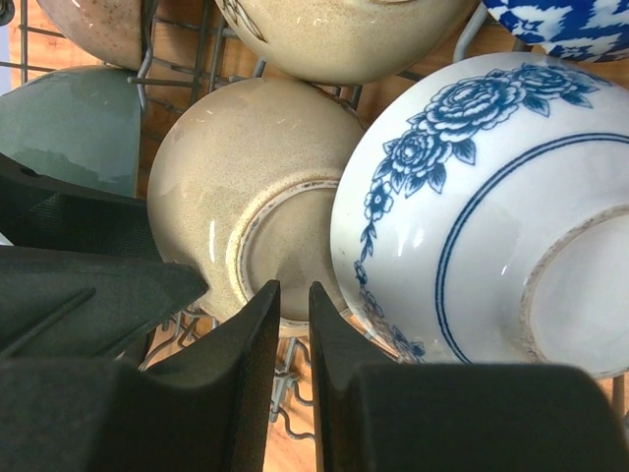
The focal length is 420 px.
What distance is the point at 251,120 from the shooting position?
0.509ft

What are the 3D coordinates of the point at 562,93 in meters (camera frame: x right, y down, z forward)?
(0.064, -0.037, 0.108)

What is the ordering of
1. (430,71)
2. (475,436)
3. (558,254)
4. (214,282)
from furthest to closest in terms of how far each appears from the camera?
(430,71)
(214,282)
(558,254)
(475,436)

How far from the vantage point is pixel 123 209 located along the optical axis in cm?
18.3

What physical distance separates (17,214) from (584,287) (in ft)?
0.68

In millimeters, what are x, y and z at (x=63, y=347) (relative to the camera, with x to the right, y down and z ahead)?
(-85, 38, 142)

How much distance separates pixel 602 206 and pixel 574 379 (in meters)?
0.08

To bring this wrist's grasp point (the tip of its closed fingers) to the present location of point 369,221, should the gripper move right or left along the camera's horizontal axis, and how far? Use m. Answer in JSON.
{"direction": "right", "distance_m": 0.024}

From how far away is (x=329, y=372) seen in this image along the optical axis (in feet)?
0.24

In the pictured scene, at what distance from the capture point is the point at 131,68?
0.824ft

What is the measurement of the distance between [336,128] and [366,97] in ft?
0.24

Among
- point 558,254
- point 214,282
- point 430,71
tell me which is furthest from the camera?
point 430,71

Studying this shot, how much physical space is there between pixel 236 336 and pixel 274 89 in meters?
0.11

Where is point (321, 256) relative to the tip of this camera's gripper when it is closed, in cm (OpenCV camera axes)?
(1.0, -1.1, 0.8)

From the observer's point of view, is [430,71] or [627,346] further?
[430,71]

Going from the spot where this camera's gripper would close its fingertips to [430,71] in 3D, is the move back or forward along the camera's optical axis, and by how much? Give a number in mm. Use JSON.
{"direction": "forward", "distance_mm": 49}

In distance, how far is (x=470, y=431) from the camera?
30mm

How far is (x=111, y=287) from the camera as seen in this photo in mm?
139

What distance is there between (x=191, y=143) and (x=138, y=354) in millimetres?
226

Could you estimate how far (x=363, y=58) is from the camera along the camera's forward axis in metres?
0.14

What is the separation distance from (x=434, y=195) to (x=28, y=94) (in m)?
0.24

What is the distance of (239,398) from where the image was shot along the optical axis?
0.226 ft

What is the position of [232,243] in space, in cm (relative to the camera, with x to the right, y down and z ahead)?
(-2.8, 0.3, 14.6)

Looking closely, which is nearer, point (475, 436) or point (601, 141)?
point (475, 436)

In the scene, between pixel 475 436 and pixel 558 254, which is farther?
pixel 558 254

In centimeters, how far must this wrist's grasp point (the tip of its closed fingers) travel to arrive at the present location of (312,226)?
2.3

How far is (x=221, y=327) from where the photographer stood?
0.323 ft
